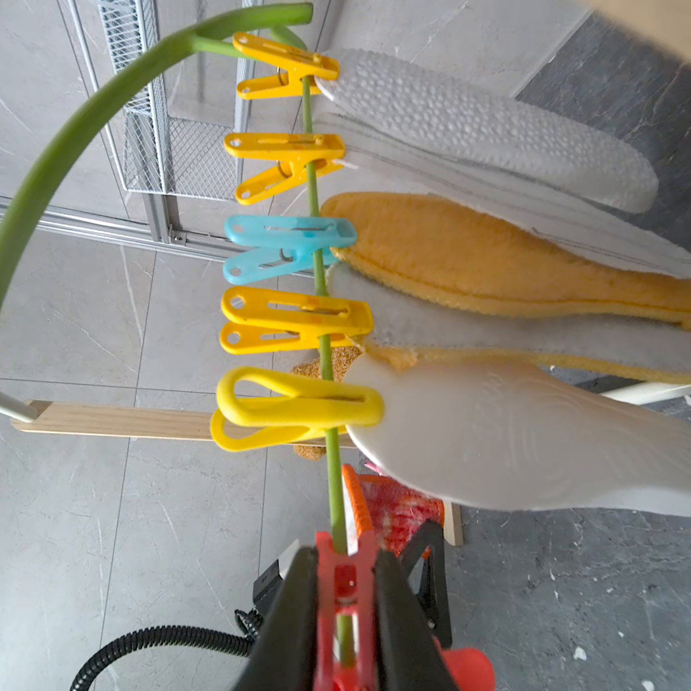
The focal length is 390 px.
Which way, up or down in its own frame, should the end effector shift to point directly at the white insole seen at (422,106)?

up

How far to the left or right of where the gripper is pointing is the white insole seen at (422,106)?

right: 3.3 centimeters

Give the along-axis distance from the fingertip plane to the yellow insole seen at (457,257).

11.3 centimeters

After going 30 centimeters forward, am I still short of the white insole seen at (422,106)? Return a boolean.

false

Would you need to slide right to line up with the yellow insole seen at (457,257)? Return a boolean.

true

